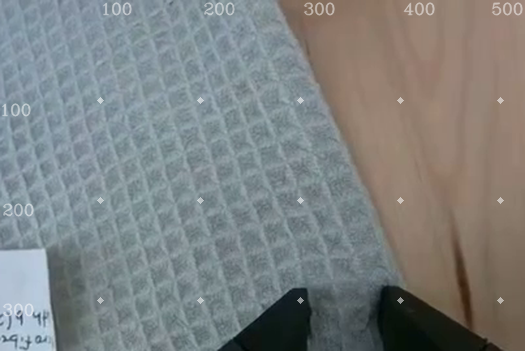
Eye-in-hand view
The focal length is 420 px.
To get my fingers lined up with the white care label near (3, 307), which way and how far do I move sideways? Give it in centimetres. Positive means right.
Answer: -10.2
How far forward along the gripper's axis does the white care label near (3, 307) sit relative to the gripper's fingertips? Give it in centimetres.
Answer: 1.4
